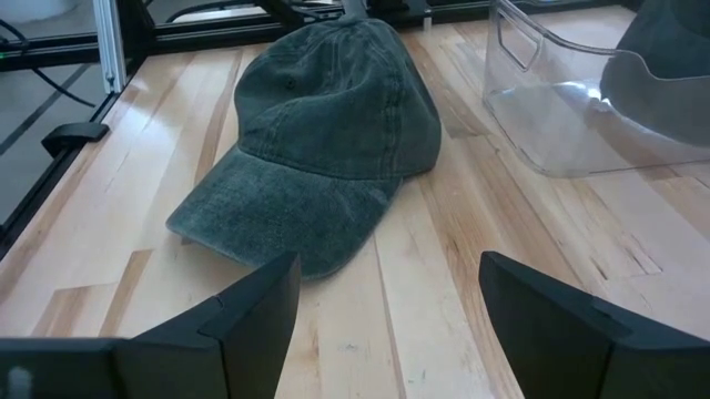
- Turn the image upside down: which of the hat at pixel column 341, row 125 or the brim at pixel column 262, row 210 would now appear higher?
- The brim.
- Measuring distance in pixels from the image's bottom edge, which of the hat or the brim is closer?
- The brim.
